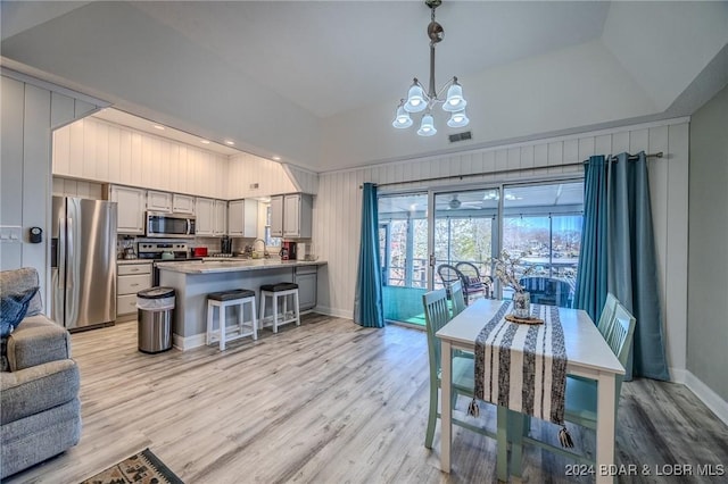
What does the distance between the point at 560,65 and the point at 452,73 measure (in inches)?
38.7

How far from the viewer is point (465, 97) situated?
3295 millimetres

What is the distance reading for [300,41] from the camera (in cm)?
276

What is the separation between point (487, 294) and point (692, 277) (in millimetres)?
1847

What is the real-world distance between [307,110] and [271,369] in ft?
10.9

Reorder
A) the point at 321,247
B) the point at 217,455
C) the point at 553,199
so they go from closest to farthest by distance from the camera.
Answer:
the point at 217,455 → the point at 553,199 → the point at 321,247

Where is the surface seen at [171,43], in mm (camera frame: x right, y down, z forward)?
(-1698, -1748, 2633)

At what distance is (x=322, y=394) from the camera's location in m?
2.46

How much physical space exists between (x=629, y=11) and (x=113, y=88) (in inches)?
157

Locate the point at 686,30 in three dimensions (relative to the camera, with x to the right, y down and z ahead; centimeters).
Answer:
(208, -137, 193)

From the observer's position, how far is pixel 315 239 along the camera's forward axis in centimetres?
529

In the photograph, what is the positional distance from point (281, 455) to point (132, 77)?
3096 mm

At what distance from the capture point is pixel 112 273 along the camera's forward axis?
4188 millimetres

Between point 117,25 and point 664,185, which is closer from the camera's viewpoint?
point 117,25

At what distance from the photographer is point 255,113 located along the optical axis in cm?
354

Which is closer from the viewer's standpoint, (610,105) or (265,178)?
(610,105)

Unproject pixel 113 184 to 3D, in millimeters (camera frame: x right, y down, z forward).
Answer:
(-3795, -869, 4523)

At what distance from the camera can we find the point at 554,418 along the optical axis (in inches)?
55.7

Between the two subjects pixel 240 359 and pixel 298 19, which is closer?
pixel 298 19

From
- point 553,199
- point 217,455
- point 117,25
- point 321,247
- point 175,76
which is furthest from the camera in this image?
point 321,247

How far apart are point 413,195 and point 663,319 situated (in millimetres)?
3032

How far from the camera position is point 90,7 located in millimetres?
2207

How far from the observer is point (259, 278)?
4.25 metres
